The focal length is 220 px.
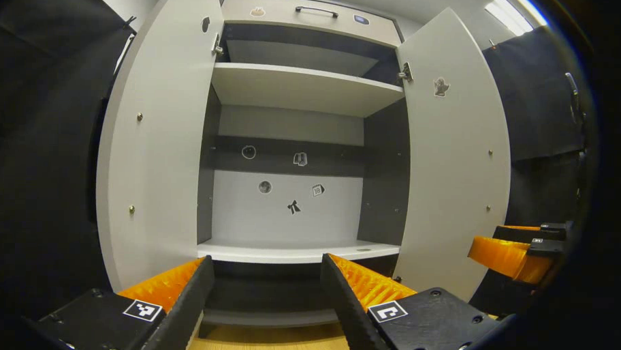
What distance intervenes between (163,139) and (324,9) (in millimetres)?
510

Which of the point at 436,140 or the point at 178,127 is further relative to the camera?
the point at 436,140

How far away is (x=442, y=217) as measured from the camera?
0.355 m

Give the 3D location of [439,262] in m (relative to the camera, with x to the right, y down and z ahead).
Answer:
(0.256, 0.190, 0.336)

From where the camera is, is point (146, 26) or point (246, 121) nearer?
point (146, 26)

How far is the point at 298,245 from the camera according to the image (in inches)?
27.18

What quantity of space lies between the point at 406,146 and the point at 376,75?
0.282 metres

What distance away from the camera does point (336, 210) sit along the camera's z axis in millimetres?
715

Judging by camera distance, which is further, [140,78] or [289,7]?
[289,7]

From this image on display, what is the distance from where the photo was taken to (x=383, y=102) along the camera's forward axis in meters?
0.544

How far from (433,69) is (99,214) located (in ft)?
1.838

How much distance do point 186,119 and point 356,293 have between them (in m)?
0.307

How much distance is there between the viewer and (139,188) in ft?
0.503

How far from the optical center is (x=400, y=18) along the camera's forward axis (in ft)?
1.301

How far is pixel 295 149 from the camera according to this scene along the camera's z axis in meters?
0.664

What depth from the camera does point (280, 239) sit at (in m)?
0.674

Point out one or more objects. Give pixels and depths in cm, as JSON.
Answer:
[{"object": "back panel", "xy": [284, 209], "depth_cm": 66.9}, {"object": "white shoe cabinet", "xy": [311, 18], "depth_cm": 39.0}]

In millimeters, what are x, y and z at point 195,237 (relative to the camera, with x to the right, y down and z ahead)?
(-203, 133, 338)
